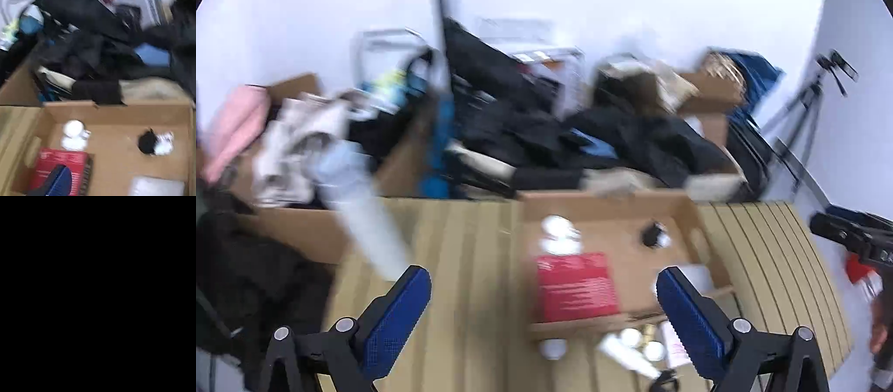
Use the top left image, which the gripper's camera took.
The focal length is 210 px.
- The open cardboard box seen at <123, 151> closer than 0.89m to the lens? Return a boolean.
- True
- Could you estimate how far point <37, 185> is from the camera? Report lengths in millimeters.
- 361mm.
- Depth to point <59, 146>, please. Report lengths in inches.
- 17.9in.
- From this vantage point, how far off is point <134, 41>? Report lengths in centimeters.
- 70.8cm.
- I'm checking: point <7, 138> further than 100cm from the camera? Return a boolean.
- False
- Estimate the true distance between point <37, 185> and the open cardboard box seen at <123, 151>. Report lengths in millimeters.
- 177mm.
